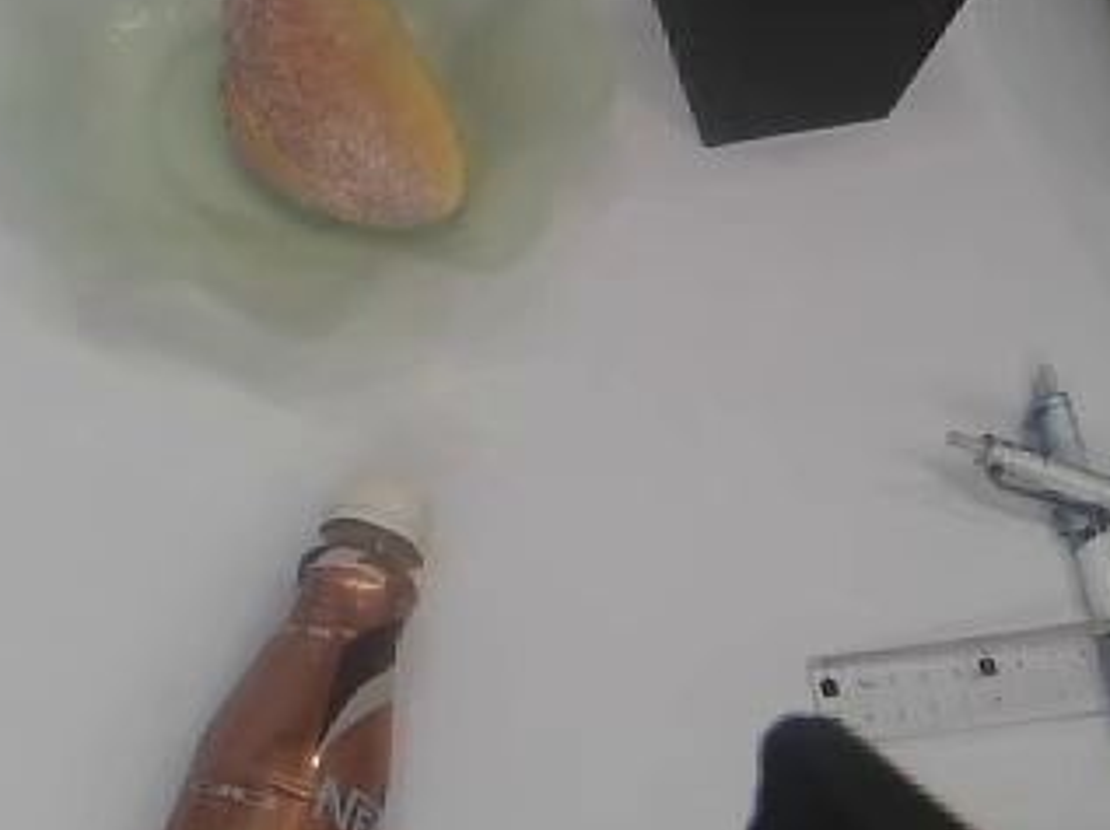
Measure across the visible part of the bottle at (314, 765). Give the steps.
Real span ≈ 5.3 cm
Edge pixels: (209, 726), (386, 792)
Span in pixels = √((386 - 209)² + (792 - 726)²) = 189 px
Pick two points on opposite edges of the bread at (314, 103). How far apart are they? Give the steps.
Real span ≈ 6.7 cm
Edge pixels: (238, 150), (411, 44)
Span in pixels = √((411 - 238)² + (150 - 44)²) = 203 px
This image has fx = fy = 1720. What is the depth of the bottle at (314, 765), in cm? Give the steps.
Distance from the camera = focal length × real span / span in pixels = 1720 × 5.3 / 189 = 48.2 cm
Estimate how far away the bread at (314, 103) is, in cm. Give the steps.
Distance from the camera = focal length × real span / span in pixels = 1720 × 6.7 / 203 = 56.8 cm
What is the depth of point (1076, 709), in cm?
54.6
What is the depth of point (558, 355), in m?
0.59
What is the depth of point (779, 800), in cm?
10.9
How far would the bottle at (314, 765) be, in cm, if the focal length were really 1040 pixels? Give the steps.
Distance from the camera = focal length × real span / span in pixels = 1040 × 5.3 / 189 = 29.2 cm
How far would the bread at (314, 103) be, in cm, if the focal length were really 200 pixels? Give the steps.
Distance from the camera = focal length × real span / span in pixels = 200 × 6.7 / 203 = 6.6 cm
